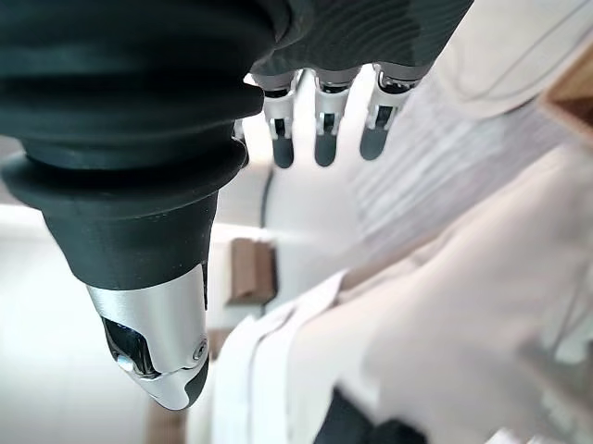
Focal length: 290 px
Q: depth from camera for point [368, 183]
[mm] No need to be exact.
A: 1200
Q: distance from point [368, 183] to point [538, 67]? [mm] No need to be exact.
A: 621
Q: quick check: point [576, 288] or point [270, 60] closer to cam?
A: point [270, 60]
